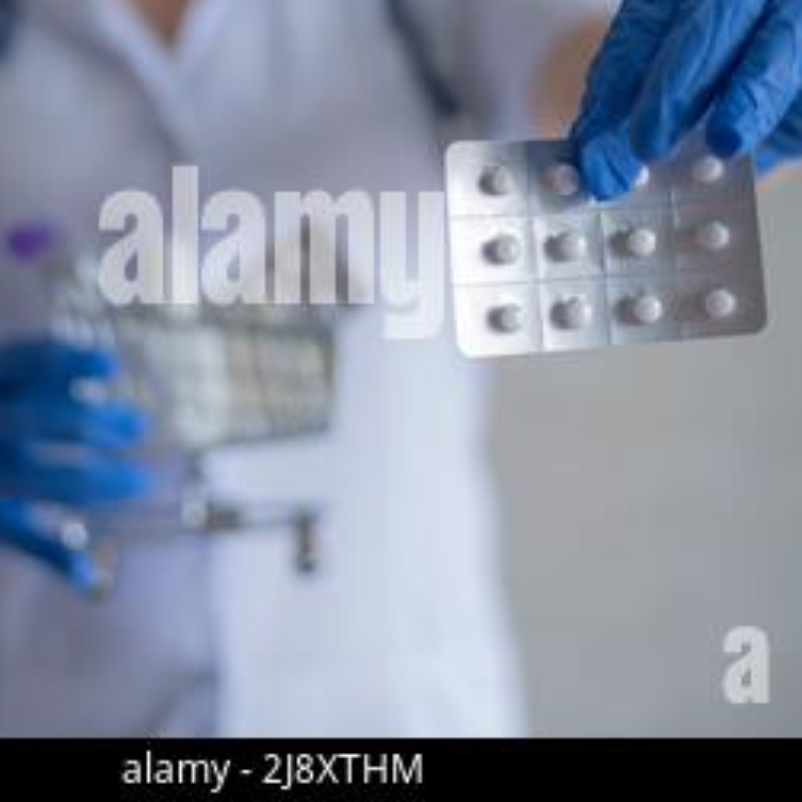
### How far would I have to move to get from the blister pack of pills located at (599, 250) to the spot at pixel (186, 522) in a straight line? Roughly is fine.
32 cm

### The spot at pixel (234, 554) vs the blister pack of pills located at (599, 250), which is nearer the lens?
The blister pack of pills located at (599, 250)

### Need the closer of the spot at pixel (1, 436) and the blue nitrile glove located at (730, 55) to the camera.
The blue nitrile glove located at (730, 55)

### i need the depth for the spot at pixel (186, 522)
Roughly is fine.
88 cm

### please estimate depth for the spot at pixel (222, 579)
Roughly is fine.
91 cm

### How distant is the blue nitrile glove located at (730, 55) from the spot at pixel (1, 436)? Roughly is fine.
35 cm

